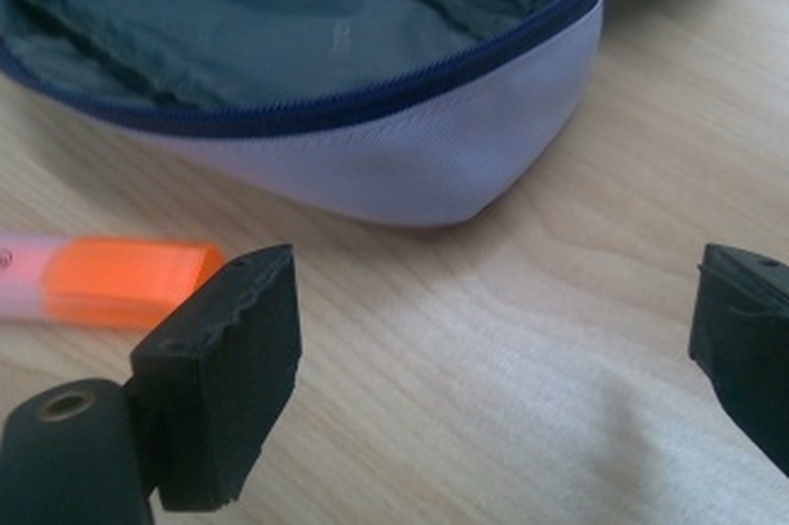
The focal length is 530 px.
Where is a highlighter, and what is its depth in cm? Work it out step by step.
Location: (88, 279)
Opposite edges: (75, 322), (80, 237)
Size in pixels = √((80 - 75)² + (322 - 237)²) = 85 px
Real size ≈ 2.3 cm
Distance = focal length × real size / size in pixels = 530 × 2.3 / 85 = 14.3 cm
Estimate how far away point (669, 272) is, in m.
0.14
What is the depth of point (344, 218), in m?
0.16
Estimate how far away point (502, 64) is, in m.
0.12
